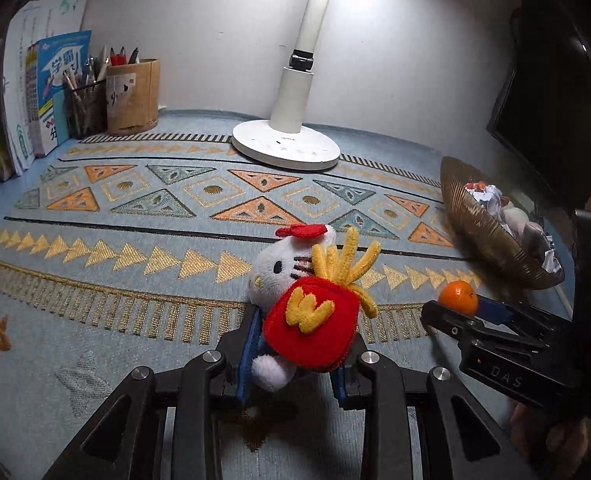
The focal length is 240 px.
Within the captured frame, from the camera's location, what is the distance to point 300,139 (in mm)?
334

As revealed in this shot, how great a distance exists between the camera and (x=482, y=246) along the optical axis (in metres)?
0.214

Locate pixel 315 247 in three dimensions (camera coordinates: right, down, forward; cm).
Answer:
(0.9, 0.3, 10.4)

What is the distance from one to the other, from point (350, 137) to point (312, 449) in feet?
1.510

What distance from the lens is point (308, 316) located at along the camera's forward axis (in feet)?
0.260

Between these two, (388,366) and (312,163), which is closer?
(388,366)

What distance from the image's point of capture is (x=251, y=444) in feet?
0.283

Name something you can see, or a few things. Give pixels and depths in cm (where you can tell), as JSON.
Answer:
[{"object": "plush toy", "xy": [304, 297], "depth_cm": 8.6}, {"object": "blue booklet", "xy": [59, 89]}]

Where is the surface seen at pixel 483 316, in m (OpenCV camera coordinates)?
(0.162, 0.063, 0.153)

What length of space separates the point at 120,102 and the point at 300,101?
0.912 ft

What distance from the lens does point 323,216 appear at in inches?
9.22

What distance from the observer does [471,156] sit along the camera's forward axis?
1.522 feet

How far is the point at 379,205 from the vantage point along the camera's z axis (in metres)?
0.278

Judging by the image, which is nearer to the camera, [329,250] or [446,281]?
[329,250]

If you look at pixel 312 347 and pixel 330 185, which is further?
pixel 330 185

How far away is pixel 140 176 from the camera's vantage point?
0.720 ft

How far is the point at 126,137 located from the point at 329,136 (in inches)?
13.75

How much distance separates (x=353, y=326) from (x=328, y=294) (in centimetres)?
1.5
